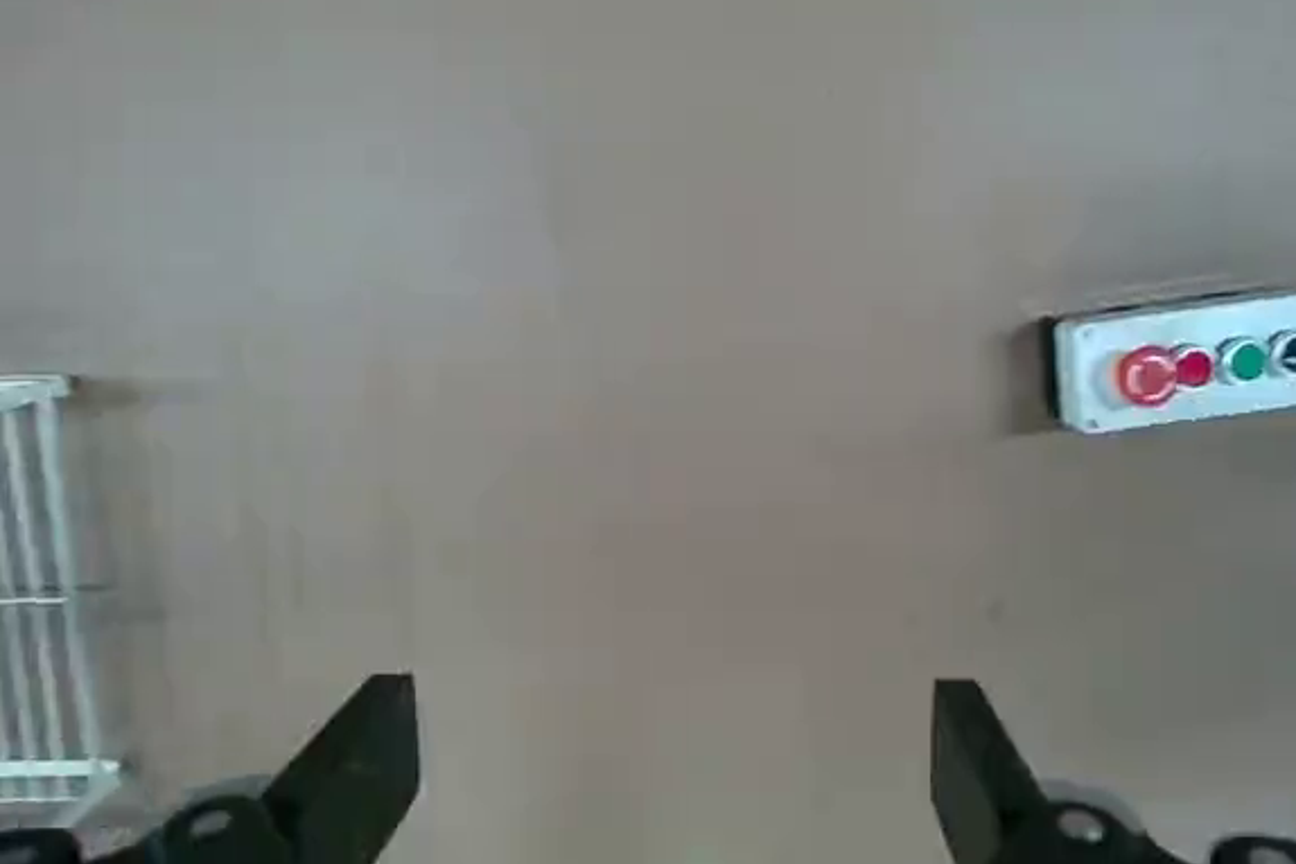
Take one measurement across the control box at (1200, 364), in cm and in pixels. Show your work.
True size ≈ 7.3 cm
Edge pixels: (1192, 301), (1208, 415)
Size in pixels = √((1208 - 1192)² + (415 - 301)²) = 115 px
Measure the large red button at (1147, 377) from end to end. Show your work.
True size ≈ 3.5 cm
Edge pixels: (1118, 387), (1174, 368)
Size in pixels = √((1174 - 1118)² + (387 - 368)²) = 59 px
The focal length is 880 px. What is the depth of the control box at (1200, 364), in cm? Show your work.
Distance from the camera = focal length × true size / size in pixels = 880 × 7.3 / 115 = 55.9 cm
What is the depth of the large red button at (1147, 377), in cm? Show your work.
Distance from the camera = focal length × true size / size in pixels = 880 × 3.5 / 59 = 52.2 cm
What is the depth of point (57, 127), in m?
0.580
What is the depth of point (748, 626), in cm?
65.1
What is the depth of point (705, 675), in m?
0.657
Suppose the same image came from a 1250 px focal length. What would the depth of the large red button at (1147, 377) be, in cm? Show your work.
Distance from the camera = focal length × true size / size in pixels = 1250 × 3.5 / 59 = 74.2 cm
